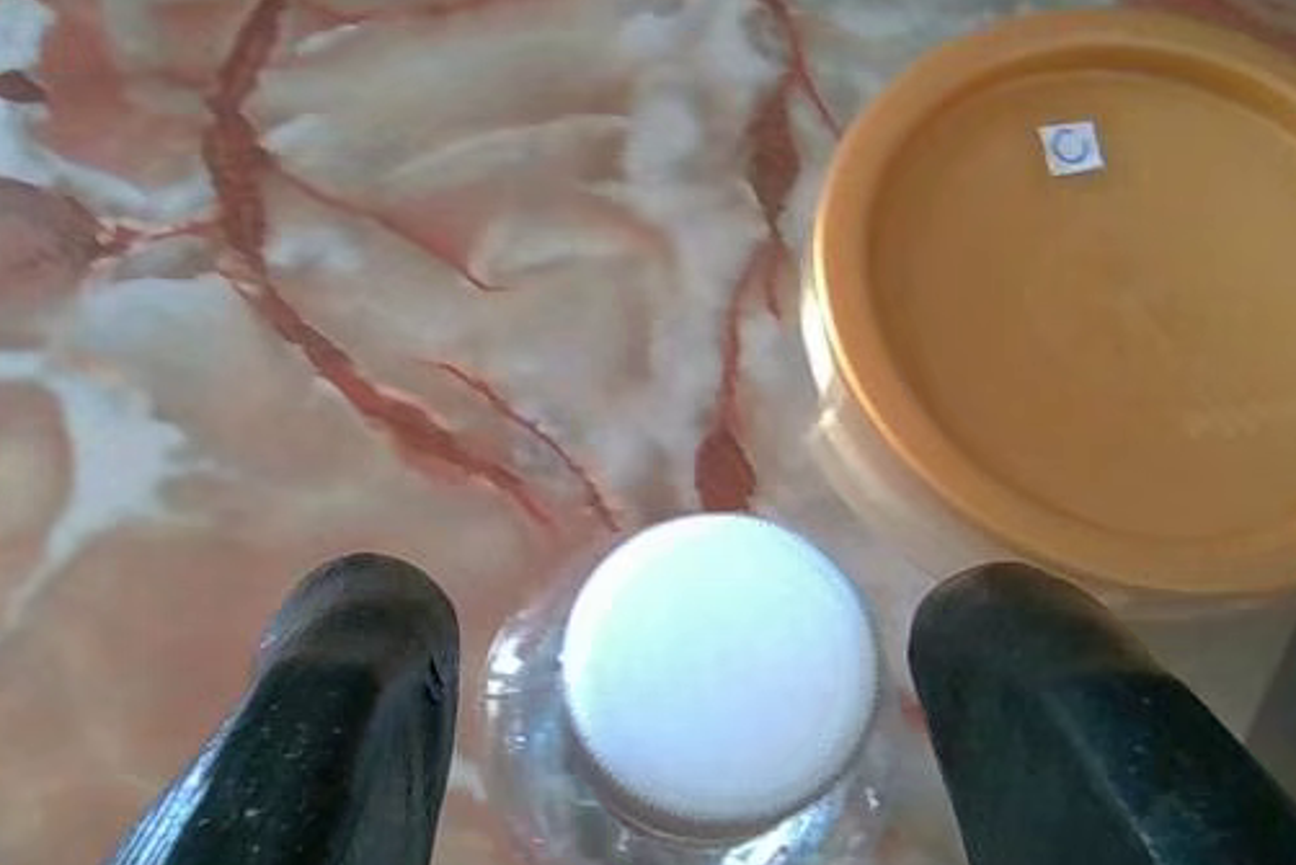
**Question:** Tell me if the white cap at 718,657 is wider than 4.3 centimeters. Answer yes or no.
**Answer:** No.

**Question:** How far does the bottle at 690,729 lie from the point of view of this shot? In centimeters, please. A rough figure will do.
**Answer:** 9 centimeters.

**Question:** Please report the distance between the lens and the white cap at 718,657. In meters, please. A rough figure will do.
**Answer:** 0.09 meters.

